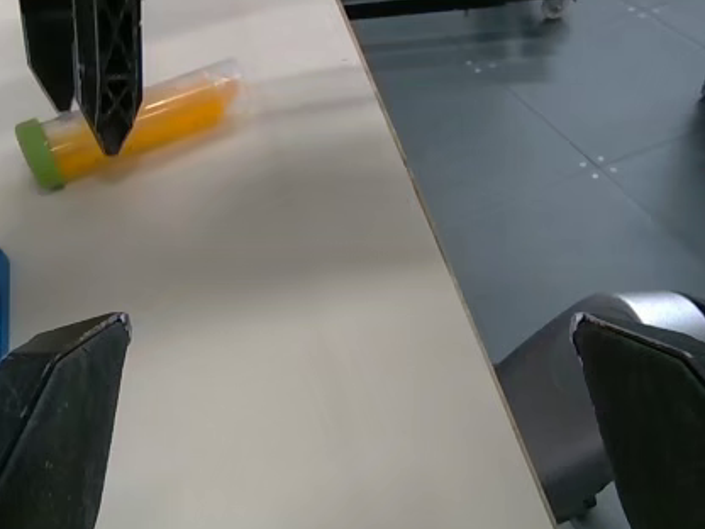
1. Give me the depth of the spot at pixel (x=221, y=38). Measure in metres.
0.421 m
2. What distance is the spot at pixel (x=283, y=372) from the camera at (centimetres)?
24.0 cm
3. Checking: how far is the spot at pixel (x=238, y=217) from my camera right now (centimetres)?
30.1 cm
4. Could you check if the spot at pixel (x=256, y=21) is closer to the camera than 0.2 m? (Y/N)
N
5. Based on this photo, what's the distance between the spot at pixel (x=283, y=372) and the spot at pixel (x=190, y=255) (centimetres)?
7.8 cm
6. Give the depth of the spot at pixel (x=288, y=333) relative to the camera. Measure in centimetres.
25.2 cm
